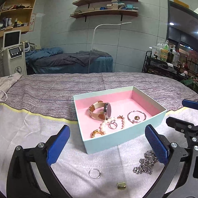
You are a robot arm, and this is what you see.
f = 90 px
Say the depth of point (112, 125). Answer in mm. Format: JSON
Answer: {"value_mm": 218}
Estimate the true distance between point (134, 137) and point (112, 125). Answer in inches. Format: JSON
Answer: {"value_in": 2.4}
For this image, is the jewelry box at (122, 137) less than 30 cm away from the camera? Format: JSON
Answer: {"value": true}
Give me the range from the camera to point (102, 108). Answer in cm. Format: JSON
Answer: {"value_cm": 27.5}
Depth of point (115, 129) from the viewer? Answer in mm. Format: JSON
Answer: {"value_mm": 207}
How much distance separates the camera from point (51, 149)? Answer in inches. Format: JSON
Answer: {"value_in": 2.5}
